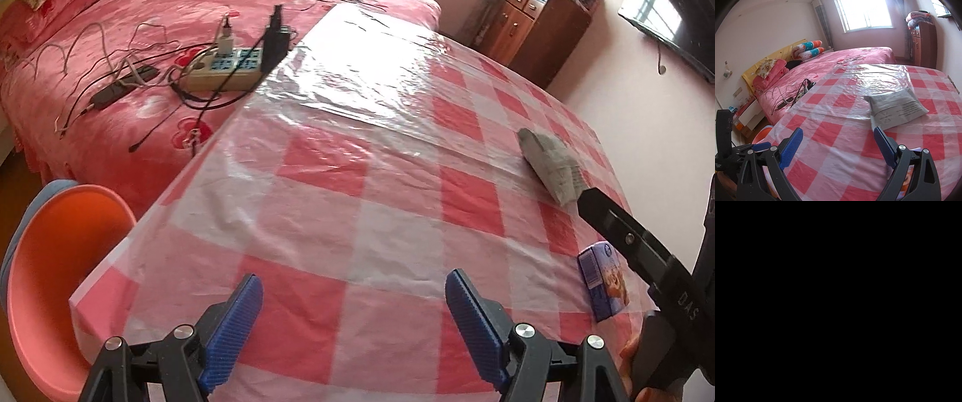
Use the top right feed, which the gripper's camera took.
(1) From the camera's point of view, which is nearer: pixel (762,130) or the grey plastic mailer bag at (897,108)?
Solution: grey plastic mailer bag at (897,108)
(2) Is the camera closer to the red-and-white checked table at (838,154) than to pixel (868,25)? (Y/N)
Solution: Y
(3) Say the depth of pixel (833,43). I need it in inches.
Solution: 105.3
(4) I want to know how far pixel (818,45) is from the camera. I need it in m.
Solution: 1.945
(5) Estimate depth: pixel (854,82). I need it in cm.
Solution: 33.9
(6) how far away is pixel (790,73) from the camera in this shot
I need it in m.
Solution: 1.422
